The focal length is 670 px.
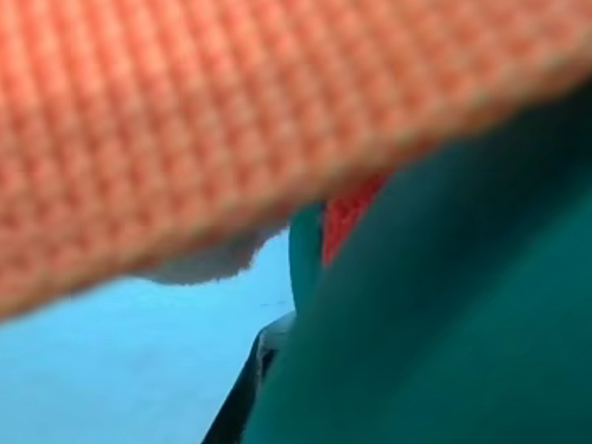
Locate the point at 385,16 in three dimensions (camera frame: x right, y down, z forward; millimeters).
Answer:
(6, -14, 46)

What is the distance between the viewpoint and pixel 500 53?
0.044 m

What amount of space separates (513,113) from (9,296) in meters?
0.036

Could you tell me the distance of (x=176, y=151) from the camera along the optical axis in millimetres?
44

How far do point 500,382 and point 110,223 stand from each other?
0.100 feet

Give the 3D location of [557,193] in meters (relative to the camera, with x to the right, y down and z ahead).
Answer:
(0.018, -0.002, 0.046)

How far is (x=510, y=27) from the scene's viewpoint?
45mm

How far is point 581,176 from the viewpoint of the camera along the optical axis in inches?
1.79

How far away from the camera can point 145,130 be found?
43 millimetres

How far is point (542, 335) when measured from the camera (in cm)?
4.8

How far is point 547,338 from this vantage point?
47 mm

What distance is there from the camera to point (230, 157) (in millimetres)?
44

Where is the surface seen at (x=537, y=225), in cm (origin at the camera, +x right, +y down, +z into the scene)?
(1.7, 0.0, 4.7)

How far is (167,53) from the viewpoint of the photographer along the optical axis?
0.143 ft
